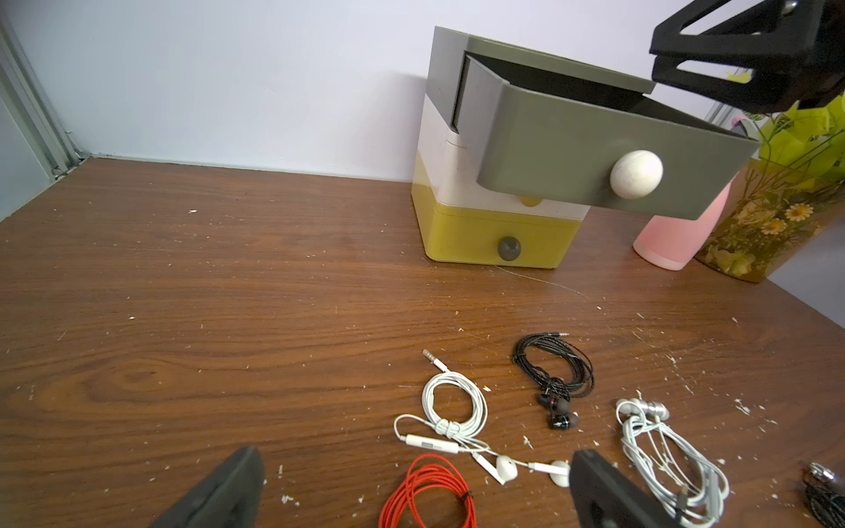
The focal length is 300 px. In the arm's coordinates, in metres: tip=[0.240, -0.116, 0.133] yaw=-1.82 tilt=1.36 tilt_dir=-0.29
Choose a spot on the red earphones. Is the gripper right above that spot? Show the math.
Red earphones: pixel (427, 498)
Going straight down, the gripper lands: below the image
Error right in the image ≈ 0.026 m
Error up in the image ≈ 0.027 m
Image right, in the arm's axes = (cos(yaw), sin(yaw)) = (cos(-1.82), sin(-1.82)) = (-0.247, -0.969)
Image up, in the arm's axes = (-sin(yaw), cos(yaw)) = (0.969, -0.247)
Move = error right × image right + error up × image up = 0.026 × (-0.247, -0.969) + 0.027 × (0.969, -0.247) = (0.020, -0.032) m
Target = tip + move = (0.240, -0.116) + (0.020, -0.032) = (0.260, -0.148) m
Distance to move = √(0.020² + (-0.032)²) = 0.038 m
Lined up (within 0.02 m)? 0.038 ≥ 0.02, so no
